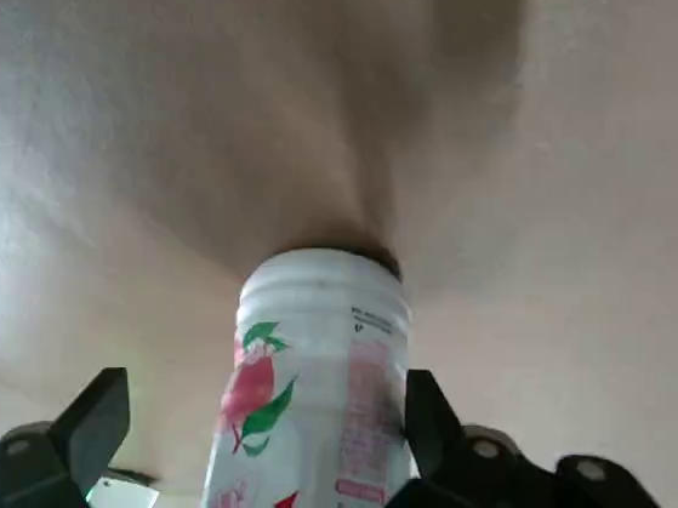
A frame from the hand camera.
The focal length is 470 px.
Prompt: What's the lateral misalignment of the bottle at (317, 375) relative to the jaws? Measure in centimeters. Answer in JSON. Count right as positive.
Response: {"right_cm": 1.5}

